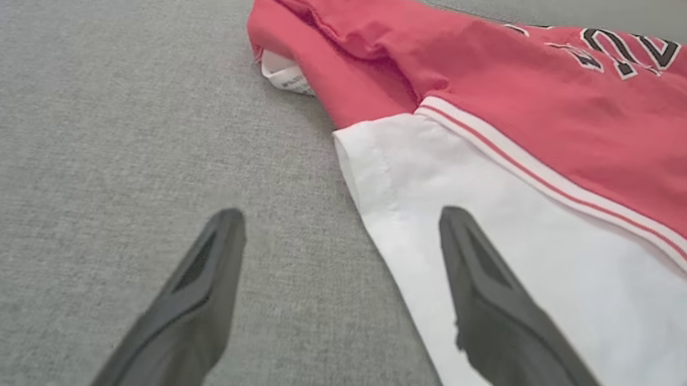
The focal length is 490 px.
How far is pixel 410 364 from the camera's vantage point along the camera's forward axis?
0.492 feet

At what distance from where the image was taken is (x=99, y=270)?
153 mm

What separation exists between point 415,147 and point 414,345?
85 mm

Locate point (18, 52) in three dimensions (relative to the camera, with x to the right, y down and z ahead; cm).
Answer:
(-15.7, -6.8, 23.3)

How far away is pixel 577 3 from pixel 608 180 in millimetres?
499

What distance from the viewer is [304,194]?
0.631 ft

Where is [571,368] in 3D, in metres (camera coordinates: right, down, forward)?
(0.032, 0.025, 0.070)

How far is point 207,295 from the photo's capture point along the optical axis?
82 mm

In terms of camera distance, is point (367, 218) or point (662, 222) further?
point (662, 222)

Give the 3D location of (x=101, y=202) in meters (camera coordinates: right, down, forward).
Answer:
(-0.085, 0.003, 0.172)

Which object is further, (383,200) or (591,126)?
(591,126)

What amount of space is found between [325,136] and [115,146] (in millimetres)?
87

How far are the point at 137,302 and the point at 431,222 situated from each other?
0.344ft

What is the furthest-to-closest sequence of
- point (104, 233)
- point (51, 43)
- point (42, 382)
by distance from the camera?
point (51, 43) → point (104, 233) → point (42, 382)

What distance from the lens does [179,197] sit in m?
0.18

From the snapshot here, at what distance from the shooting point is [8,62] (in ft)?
0.74

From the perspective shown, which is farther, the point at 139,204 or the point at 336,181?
the point at 336,181

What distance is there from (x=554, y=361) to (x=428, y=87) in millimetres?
188

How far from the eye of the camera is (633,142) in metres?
0.24

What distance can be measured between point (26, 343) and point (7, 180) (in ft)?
0.22

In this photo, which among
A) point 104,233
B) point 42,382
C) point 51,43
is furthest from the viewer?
point 51,43

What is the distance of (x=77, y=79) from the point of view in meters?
0.22

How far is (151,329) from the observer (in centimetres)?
7.5
